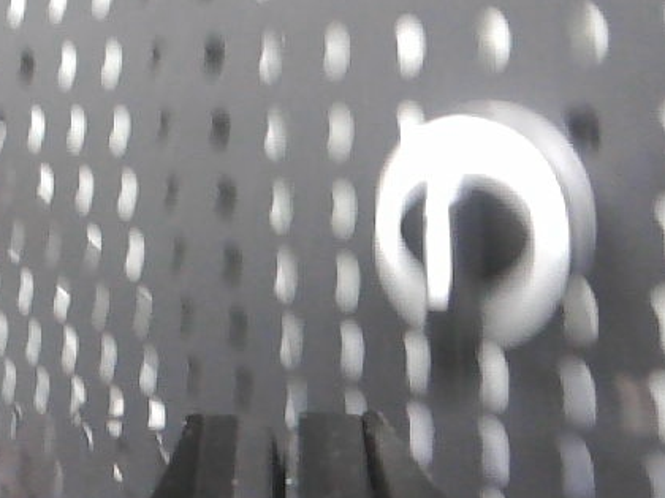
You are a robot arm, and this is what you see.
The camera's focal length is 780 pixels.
Tell me which of pixel 490,84 and pixel 30,3 is more distant from the lens. Return JSON.
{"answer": "pixel 30,3"}
Depth ordering question: pixel 200,332 in front of pixel 300,495 relative to the camera? Return JSON.
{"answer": false}
What's the distance from my viewpoint to pixel 627,256, in millimeters? Return JSON.
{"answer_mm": 149}
